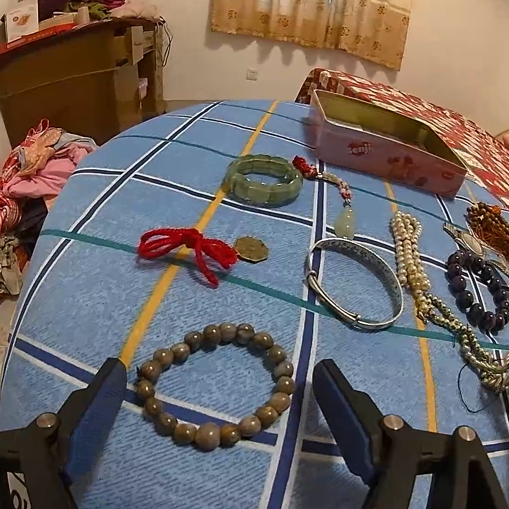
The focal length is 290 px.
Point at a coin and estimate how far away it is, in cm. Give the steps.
Position in the image: (250, 248)
Edge pixels: (234, 243), (267, 255)
Span in pixels = √((267 − 234)² + (255 − 243)²) = 35 px
Actual span ≈ 2.3 cm
Depth = focal length × actual span ÷ span in pixels = 290 × 2.3 ÷ 35 = 19.1 cm
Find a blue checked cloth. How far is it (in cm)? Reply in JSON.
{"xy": [278, 501], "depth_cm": 8.4}
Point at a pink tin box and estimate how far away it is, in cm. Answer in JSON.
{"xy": [358, 135], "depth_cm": 24.0}
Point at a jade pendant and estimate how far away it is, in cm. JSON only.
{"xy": [345, 222], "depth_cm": 20.8}
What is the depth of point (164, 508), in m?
0.080
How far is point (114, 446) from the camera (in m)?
0.095
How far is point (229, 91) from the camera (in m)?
1.840
